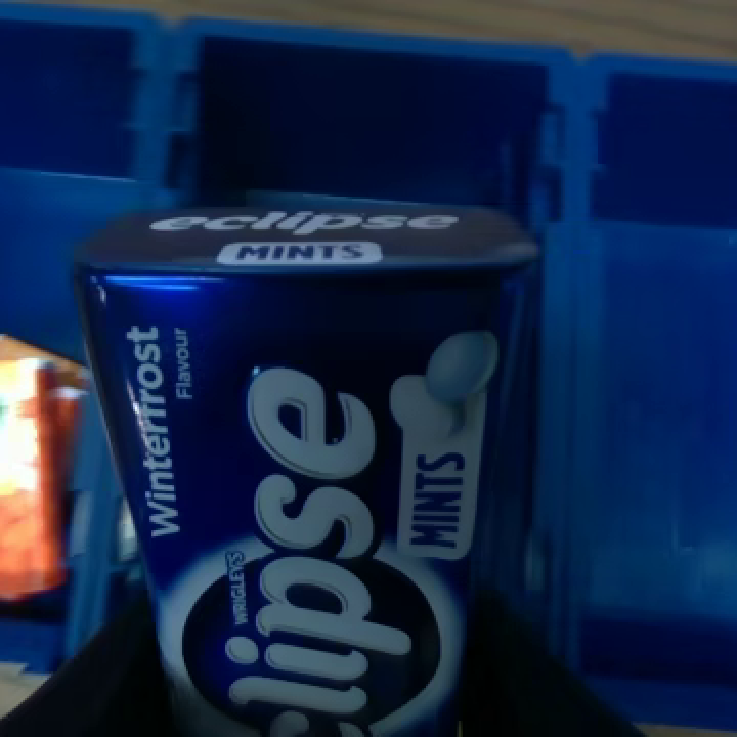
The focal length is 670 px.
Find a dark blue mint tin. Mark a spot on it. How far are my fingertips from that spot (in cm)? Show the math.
Where the fingertips would meet: pixel (333, 581), depth ~ 9.9 cm
Dark blue mint tin: pixel (308, 453), depth ~ 5.9 cm
Ahead = object depth - fingertip depth = 5.9 - 9.9 = -4.0 cm
Right of the fingertips ~ -0.2 cm
Down from the fingertips ~ -2.4 cm
Straight-line distance = sqrt(ahead**2 + right**2 + down**2) = sqrt((-4.0)**2 + (-0.2)**2 + (-2.4)**2) = 4.7 cm
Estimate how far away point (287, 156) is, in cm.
20.6
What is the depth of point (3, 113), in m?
0.20
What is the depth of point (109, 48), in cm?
17.1
